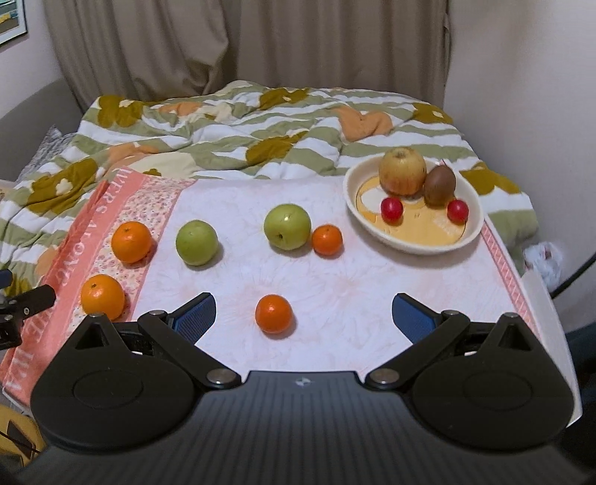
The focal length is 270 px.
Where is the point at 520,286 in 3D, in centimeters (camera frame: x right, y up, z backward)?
(27.3, -7.1, -26.2)

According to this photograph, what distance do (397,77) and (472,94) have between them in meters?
0.49

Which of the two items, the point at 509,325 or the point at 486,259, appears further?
the point at 486,259

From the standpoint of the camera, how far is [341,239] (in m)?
0.32

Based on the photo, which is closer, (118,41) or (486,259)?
(486,259)

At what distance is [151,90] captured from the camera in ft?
3.93

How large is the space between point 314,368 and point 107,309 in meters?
0.23

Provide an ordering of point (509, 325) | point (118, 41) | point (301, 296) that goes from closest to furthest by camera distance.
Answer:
point (509, 325)
point (301, 296)
point (118, 41)

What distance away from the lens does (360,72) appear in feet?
4.26

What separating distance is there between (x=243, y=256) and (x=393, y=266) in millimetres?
179

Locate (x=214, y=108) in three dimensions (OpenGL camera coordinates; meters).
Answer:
(-0.368, 0.510, -1.057)

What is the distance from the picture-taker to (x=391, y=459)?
3.3 cm

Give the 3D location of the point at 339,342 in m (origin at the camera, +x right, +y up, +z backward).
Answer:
(0.037, -0.109, -0.253)

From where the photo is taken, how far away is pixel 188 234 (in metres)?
0.30

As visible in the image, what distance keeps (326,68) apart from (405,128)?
65.7cm

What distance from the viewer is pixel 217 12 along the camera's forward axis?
3.098 feet

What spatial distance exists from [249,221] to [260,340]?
169 mm

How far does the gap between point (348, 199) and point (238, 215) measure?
6.03 inches

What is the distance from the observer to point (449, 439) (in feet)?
0.11

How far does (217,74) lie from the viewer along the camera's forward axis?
1199 millimetres

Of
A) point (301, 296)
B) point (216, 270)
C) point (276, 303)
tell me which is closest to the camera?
point (276, 303)

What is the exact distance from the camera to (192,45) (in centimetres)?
104.5

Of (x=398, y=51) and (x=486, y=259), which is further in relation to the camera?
(x=398, y=51)
